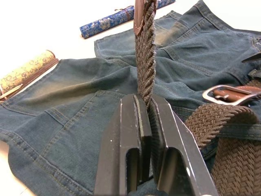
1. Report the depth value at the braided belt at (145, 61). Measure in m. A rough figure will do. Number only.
0.08
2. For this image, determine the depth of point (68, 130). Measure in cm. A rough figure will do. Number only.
25
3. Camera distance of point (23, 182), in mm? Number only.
202
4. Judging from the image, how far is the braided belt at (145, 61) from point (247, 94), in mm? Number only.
159
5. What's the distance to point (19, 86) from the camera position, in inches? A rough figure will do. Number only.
16
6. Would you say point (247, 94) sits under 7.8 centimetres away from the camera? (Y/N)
N
